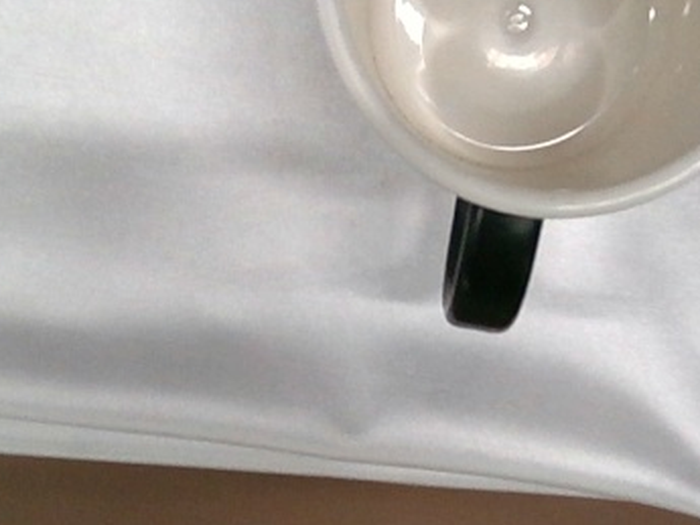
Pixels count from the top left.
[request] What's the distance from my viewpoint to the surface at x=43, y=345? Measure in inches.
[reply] 9.7 in
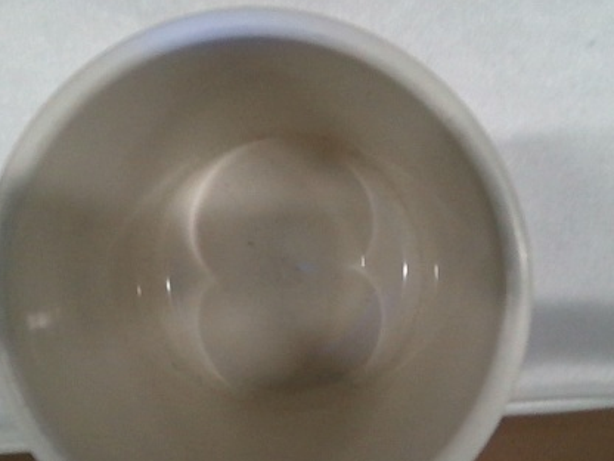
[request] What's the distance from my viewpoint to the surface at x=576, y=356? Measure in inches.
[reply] 9.3 in
